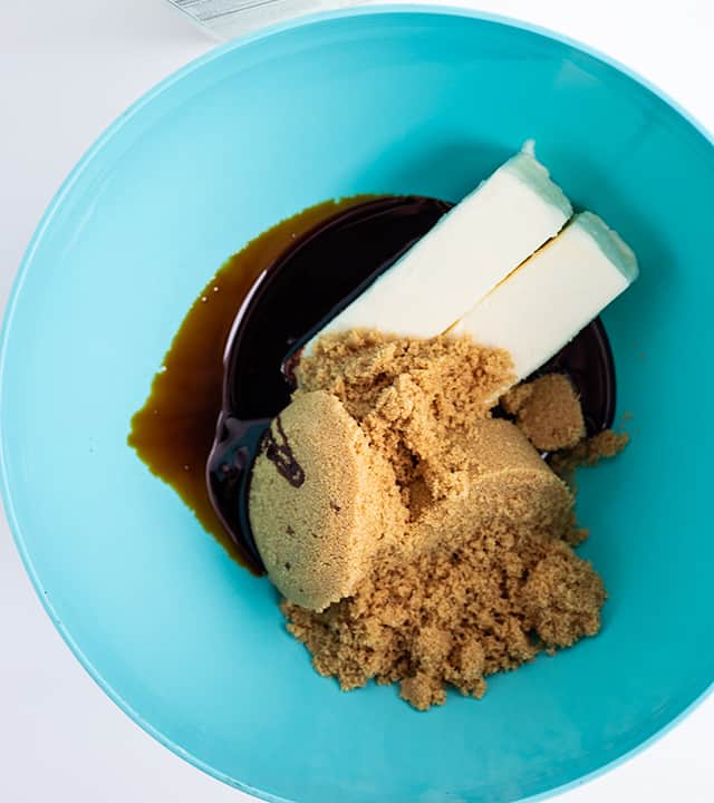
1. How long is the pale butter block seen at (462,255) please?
10.9 centimetres
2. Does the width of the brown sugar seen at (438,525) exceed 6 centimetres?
yep
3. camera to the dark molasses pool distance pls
47.4 centimetres
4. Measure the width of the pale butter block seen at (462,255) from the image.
3.0 centimetres
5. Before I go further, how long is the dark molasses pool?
19.1 centimetres
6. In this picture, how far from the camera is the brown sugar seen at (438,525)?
42.8 centimetres
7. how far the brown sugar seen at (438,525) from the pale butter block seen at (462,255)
9.8 centimetres
